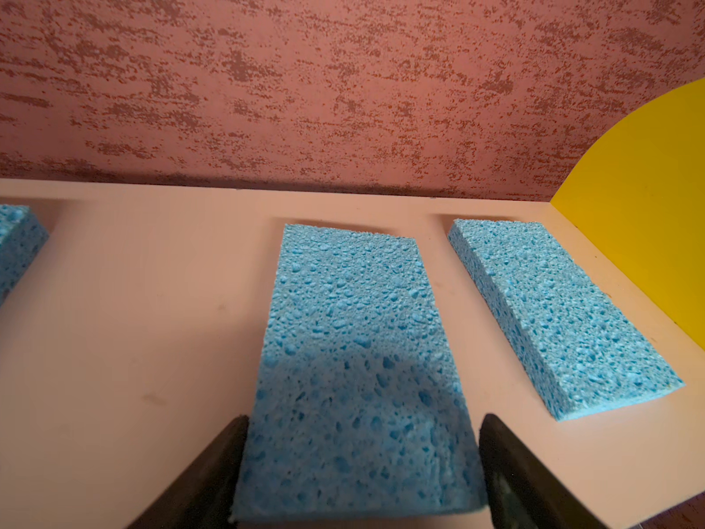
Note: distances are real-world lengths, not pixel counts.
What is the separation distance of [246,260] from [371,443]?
0.11 metres

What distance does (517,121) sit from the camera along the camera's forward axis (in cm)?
37.8

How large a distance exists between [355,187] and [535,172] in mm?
281

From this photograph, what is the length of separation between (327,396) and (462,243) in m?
0.14

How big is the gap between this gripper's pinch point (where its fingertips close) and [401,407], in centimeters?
1.4

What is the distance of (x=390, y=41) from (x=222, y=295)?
0.932 feet

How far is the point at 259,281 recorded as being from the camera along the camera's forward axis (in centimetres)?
15.4

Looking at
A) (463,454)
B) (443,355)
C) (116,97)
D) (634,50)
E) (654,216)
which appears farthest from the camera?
(634,50)

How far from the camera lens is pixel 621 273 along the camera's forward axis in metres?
0.22

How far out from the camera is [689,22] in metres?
0.33

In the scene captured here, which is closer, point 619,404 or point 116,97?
point 619,404

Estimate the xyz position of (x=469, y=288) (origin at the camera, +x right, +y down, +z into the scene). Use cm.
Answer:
(7.2, 1.4, 17.9)

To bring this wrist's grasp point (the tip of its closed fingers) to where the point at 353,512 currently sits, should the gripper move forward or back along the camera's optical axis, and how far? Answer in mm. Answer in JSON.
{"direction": "back", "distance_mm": 21}

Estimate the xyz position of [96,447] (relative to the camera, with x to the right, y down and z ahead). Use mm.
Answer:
(-81, 54, 98)

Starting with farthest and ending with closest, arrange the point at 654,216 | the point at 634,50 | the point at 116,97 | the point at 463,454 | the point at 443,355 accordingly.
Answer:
the point at 634,50
the point at 116,97
the point at 654,216
the point at 443,355
the point at 463,454

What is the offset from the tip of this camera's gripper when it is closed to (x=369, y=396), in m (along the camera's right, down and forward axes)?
(0.001, -0.010, 0.001)

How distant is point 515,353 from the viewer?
0.15m

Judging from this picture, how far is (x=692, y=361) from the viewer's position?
173 mm

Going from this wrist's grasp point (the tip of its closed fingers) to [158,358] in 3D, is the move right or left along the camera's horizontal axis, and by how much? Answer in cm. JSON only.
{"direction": "left", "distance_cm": 8.0}

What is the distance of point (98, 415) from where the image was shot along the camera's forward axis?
0.10 meters

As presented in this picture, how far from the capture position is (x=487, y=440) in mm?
88

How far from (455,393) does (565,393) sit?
0.204 feet

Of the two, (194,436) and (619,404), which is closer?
(194,436)

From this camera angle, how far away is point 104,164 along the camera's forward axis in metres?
0.33

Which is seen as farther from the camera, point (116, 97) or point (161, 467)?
point (116, 97)

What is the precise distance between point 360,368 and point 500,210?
0.682ft

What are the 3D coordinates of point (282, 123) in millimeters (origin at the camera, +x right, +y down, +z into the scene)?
(-76, -144, 329)
